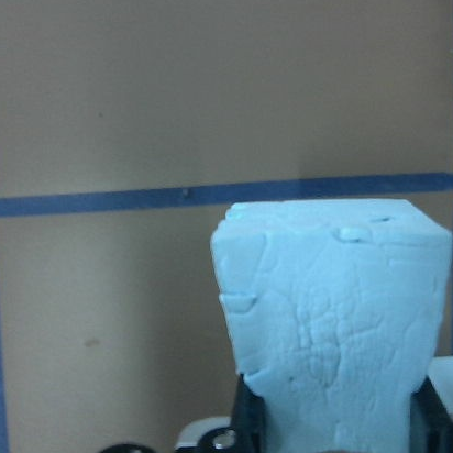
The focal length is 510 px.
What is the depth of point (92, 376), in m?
0.260
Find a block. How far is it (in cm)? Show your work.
Pixel: (330, 283)
Endpoints: (229, 333), (437, 326)
Size in pixels = √((437 − 229)² + (333 − 326)²) = 208 px
Real size ≈ 5.4 cm
Depth = focal length × real size / size in pixels = 510 × 5.4 / 208 = 13.2 cm
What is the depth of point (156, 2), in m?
0.247
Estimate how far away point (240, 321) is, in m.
0.133
